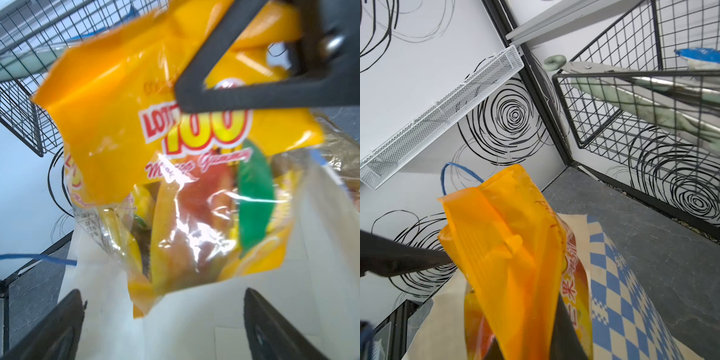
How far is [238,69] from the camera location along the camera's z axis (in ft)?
0.327

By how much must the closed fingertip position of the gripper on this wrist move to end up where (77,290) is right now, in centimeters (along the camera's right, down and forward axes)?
(-4.0, -0.4, -0.3)

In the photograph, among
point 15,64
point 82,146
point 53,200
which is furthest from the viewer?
point 53,200

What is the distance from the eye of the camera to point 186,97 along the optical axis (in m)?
0.098

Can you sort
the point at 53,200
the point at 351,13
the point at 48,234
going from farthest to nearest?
the point at 48,234 > the point at 53,200 > the point at 351,13

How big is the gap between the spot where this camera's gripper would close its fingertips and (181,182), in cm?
5.3

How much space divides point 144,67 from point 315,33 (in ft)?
0.226

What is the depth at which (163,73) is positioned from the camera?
0.095m

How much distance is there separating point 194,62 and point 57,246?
2.015ft

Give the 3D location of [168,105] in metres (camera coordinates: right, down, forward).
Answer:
(-0.006, -0.034, 0.098)

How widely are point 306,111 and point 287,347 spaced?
9.1cm

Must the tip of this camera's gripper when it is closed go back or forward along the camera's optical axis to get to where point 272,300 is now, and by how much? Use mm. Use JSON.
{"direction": "forward", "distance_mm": 236}

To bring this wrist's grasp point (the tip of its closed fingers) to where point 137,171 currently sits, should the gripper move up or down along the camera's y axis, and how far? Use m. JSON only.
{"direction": "up", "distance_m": 0.056}

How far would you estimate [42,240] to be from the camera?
1.718ft

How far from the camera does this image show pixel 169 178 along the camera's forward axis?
10.5 centimetres

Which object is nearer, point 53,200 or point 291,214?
point 291,214

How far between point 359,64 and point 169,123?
2.93 inches

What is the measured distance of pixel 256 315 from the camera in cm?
8.2

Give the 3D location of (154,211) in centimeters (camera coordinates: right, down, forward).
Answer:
(-1.4, 1.5, 10.5)

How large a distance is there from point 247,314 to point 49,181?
491 mm

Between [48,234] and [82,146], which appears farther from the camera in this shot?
[48,234]

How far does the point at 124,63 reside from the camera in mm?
88

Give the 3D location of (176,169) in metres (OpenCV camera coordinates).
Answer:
(-0.002, -0.005, 0.105)

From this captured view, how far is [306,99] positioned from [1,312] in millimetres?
760

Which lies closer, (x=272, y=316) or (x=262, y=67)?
(x=272, y=316)

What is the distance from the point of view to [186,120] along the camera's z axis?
0.334 ft

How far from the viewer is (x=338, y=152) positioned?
39.6 centimetres
